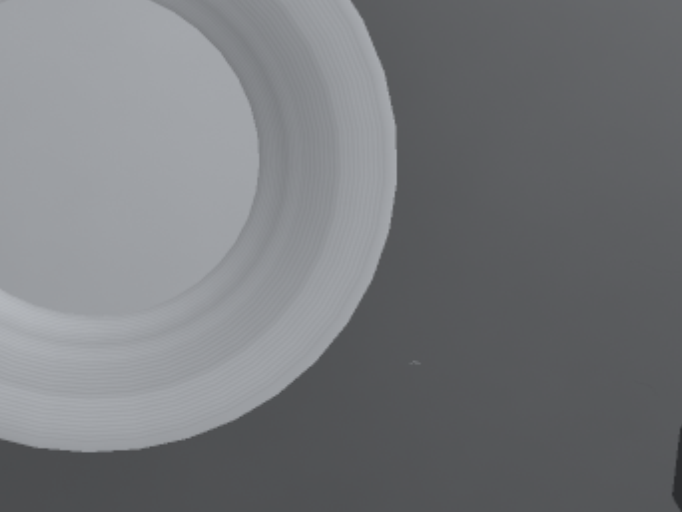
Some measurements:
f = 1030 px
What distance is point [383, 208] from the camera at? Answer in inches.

About 10.6 in.

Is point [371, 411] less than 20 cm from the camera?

No

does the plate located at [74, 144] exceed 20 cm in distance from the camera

Yes

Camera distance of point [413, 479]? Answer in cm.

Somewhere near 31.9 cm.

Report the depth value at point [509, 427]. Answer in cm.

31.5 cm from the camera.

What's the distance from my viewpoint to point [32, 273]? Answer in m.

The depth is 0.283 m.

